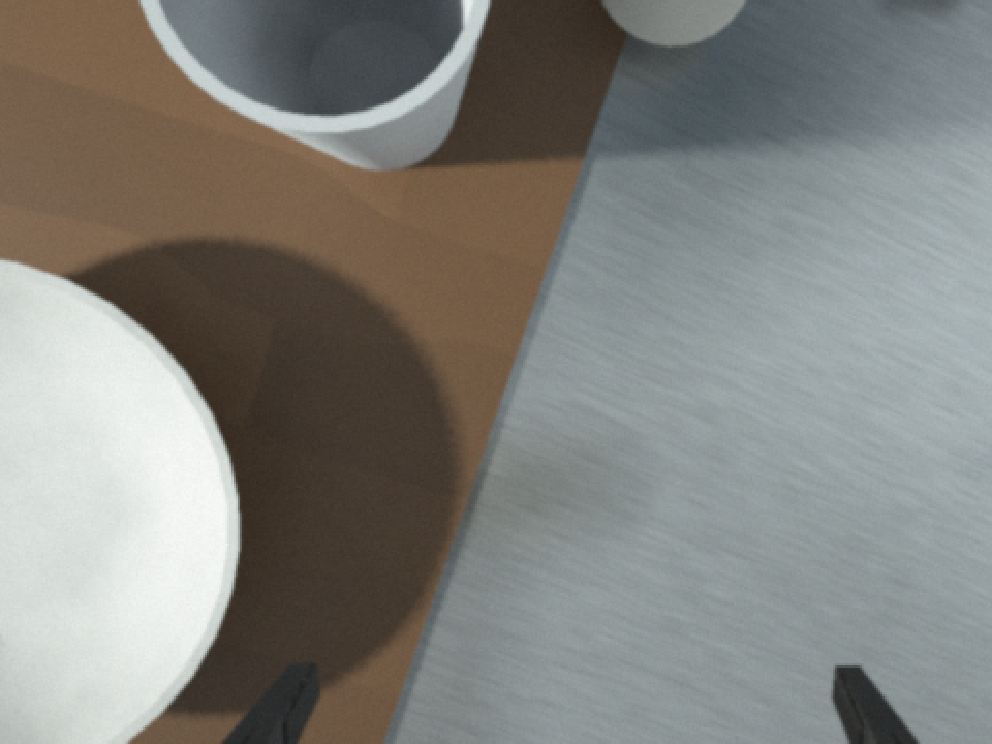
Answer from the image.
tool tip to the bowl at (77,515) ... 17 cm
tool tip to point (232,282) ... 17 cm
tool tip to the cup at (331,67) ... 19 cm
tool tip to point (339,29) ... 20 cm
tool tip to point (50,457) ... 18 cm
